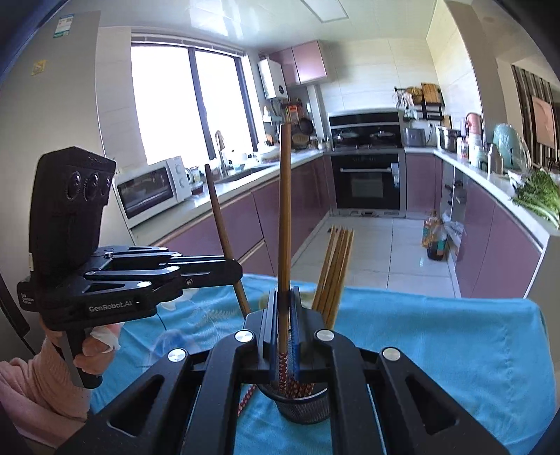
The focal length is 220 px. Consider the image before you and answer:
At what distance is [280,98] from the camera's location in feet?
7.16

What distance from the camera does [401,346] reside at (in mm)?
231

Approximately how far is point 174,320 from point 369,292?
1.195 ft

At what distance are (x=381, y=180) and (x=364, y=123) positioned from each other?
770 mm

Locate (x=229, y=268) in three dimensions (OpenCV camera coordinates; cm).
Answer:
(-3.1, 1.7, 12.8)

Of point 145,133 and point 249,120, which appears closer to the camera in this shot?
point 145,133

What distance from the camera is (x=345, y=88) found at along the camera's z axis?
6.975 feet

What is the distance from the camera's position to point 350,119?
2.21m

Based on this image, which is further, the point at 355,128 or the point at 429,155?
the point at 355,128

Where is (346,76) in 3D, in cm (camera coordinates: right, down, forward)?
(83.8, -209.8, 203.2)

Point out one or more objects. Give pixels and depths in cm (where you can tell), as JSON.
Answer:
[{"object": "lighter chopstick", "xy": [284, 224]}, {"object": "blue tablecloth", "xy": [438, 343], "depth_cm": 21.0}, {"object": "black mesh holder", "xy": [303, 408]}]

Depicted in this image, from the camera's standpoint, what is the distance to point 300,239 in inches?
74.36

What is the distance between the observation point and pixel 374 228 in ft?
6.74

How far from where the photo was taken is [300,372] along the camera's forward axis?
0.06 m

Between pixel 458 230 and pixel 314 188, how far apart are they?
4.614 feet

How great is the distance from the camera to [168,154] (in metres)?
1.38

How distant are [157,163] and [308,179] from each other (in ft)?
4.61

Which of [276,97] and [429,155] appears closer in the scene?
[429,155]
